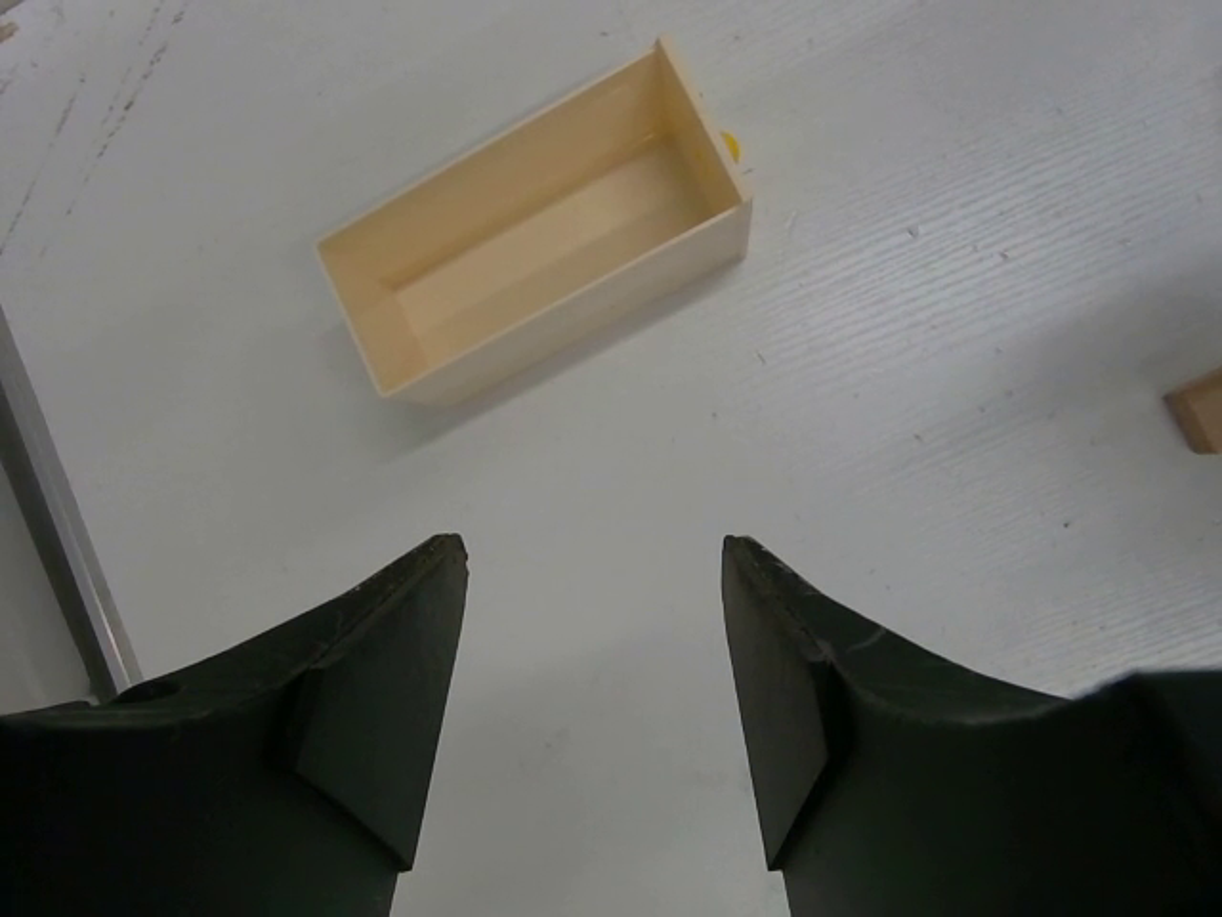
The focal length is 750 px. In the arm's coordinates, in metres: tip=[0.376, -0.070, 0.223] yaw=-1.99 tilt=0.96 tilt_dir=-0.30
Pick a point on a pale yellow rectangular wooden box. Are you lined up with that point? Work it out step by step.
Pale yellow rectangular wooden box: at (604, 201)
Going straight down, the gripper lands at: (680, 527)
Error right in the picture ≈ -0.034 m
Error up in the picture ≈ 0.158 m
Picture right, in the arm's axes = (cos(yaw), sin(yaw)) = (cos(-1.99), sin(-1.99)) = (-0.407, -0.913)
Picture up, in the arm's axes = (-sin(yaw), cos(yaw)) = (0.913, -0.407)
Move = error right × picture right + error up × picture up = -0.034 × (-0.407, -0.913) + 0.158 × (0.913, -0.407) = (0.158, -0.033) m
Goal = tip + move = (0.376, -0.070) + (0.158, -0.033) = (0.534, -0.103) m
Length of the move = √(0.158² + (-0.033)²) = 0.161 m
Lined up (within 0.02 m)? 0.161 ≥ 0.02, so no
